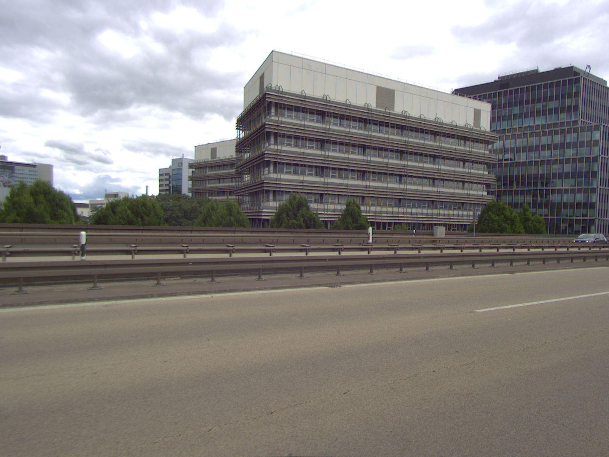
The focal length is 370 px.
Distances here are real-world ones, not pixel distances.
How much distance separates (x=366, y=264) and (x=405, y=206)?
60.9m

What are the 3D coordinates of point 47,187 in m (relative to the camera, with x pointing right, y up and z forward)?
(-19.36, 2.94, 27.84)

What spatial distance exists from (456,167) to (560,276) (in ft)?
229

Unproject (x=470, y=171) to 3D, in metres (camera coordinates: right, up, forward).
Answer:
(34.06, 11.33, 77.73)

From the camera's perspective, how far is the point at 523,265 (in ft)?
51.2

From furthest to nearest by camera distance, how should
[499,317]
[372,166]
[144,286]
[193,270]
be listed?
[372,166], [193,270], [144,286], [499,317]

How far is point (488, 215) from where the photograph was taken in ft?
184

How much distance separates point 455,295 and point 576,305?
7.41ft

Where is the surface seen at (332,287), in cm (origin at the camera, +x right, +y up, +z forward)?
(70, -142, 936)

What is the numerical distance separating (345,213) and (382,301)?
119ft

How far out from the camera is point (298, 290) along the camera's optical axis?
8825mm

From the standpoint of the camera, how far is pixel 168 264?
860cm

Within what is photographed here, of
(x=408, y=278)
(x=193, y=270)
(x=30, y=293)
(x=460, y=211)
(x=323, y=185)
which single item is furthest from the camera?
(x=460, y=211)

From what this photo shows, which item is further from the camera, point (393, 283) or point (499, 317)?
point (393, 283)

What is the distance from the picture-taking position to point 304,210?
1511 inches

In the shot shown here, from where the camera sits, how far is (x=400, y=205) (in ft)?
232

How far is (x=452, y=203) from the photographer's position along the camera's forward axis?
255 ft

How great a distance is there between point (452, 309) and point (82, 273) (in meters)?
8.10

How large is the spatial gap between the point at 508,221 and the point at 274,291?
56000 mm

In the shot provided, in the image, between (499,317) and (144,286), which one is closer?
(499,317)

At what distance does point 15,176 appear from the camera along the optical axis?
27.5 meters

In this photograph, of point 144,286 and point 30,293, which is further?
point 144,286

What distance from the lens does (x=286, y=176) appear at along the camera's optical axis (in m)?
58.1
